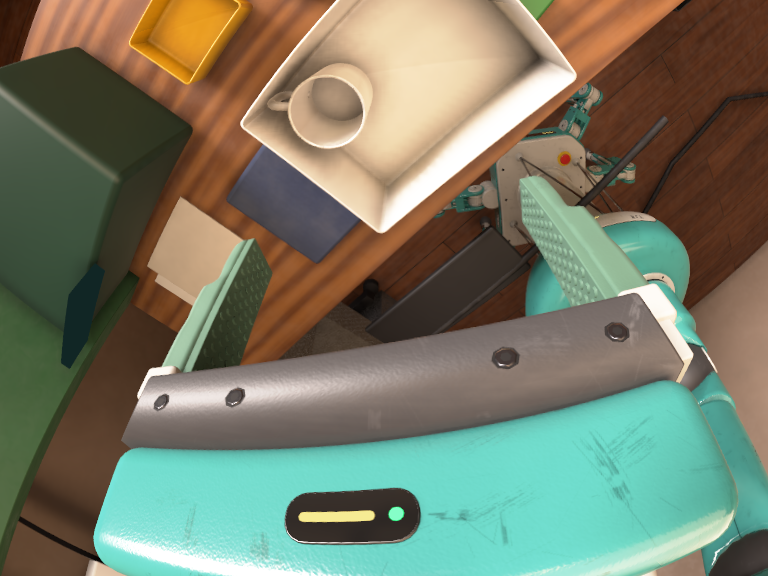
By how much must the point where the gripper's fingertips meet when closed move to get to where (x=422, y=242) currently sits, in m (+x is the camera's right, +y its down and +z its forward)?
(0.154, -0.158, 1.346)

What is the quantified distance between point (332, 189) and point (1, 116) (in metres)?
0.48

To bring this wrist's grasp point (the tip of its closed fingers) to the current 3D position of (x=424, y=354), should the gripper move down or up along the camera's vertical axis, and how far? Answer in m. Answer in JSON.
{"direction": "down", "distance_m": 0.036}

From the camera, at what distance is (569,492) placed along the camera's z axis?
0.04 metres

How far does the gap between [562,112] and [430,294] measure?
95.2 centimetres

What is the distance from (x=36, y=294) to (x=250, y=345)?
49.0 cm

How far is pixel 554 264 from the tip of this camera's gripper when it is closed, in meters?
0.07

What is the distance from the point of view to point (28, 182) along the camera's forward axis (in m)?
0.33

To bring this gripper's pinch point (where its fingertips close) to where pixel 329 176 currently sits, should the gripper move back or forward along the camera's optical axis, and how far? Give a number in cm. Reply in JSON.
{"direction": "forward", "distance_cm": 29.7}

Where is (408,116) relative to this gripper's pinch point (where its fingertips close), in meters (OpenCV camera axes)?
(0.032, -0.210, 0.326)

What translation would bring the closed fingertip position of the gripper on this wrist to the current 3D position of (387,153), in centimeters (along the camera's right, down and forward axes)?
(0.4, -16.9, 36.7)

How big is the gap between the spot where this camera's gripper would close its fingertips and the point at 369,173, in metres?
0.41

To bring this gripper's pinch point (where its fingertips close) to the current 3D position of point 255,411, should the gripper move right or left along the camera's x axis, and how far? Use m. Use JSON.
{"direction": "left", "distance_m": 0.025}

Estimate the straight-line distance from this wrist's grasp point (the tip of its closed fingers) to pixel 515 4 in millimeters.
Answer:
309

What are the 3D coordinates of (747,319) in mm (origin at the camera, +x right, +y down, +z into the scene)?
(2041, 177, 1393)

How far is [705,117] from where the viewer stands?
3.501 feet

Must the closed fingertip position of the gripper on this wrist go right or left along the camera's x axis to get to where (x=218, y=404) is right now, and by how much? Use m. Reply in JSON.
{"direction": "left", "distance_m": 0.034}

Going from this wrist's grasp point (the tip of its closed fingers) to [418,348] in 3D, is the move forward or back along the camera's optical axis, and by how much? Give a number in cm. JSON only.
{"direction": "back", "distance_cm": 8.5}

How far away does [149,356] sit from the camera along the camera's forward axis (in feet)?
5.24

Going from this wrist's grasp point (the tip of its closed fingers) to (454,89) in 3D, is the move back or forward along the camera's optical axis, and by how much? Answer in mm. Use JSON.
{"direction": "forward", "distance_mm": 293}
